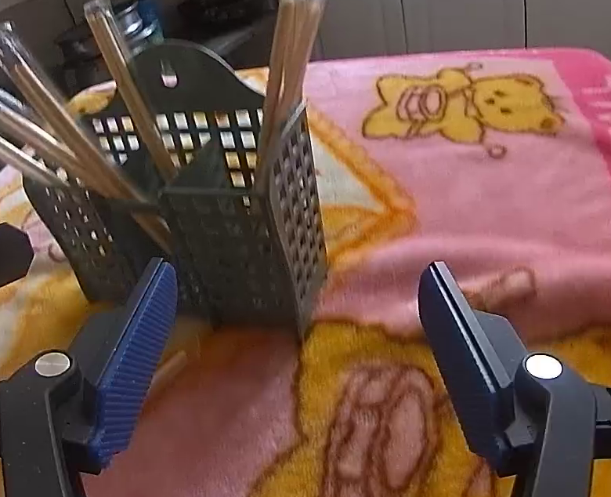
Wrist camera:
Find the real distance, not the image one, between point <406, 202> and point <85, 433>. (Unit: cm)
About 32 cm apart.

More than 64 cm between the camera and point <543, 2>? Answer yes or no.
yes

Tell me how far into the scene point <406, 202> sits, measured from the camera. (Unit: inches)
Its depth is about 14 in.

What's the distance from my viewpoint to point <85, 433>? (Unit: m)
Looks like 0.07 m.

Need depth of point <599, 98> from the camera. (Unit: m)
Somewhere near 0.43 m.

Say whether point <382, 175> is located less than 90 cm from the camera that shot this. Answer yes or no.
yes

